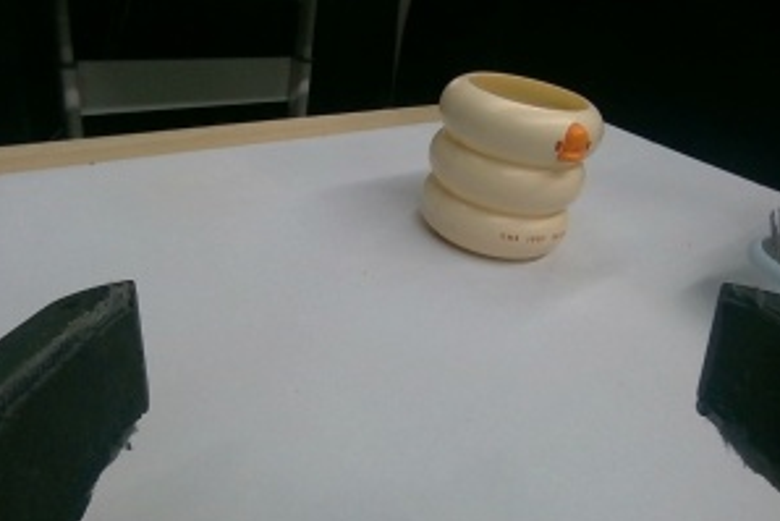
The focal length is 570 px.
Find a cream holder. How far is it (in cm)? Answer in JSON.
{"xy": [519, 134], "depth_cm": 32.4}
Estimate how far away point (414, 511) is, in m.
0.204
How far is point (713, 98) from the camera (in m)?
1.029
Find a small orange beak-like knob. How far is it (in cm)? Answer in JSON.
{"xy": [574, 147], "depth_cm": 32.4}
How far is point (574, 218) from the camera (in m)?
0.453
